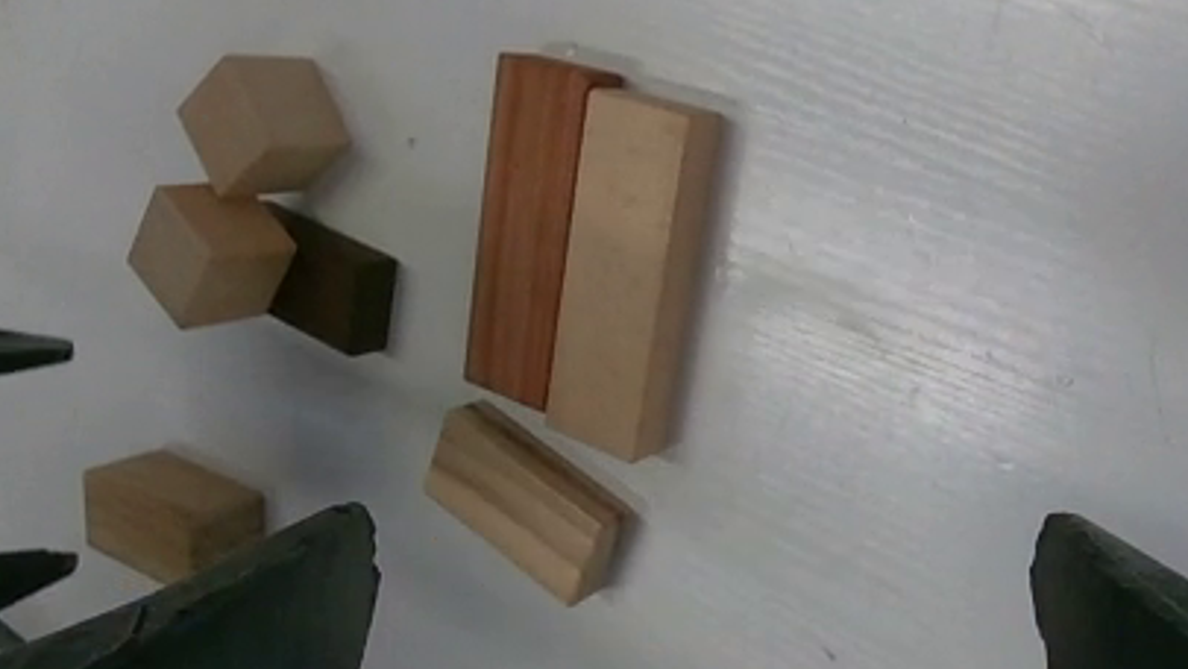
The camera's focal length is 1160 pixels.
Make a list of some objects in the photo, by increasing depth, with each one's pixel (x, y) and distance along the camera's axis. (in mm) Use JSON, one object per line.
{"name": "light wooden block", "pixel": [646, 168], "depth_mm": 274}
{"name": "reddish brown wooden block", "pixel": [541, 104], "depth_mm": 285}
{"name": "light wooden block", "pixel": [532, 506], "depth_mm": 315}
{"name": "light wooden block", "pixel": [209, 259], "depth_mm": 317}
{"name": "wooden cube", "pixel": [256, 124], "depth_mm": 318}
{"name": "dark brown wooden block", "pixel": [338, 291], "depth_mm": 336}
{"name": "light wooden block", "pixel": [162, 514], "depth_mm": 381}

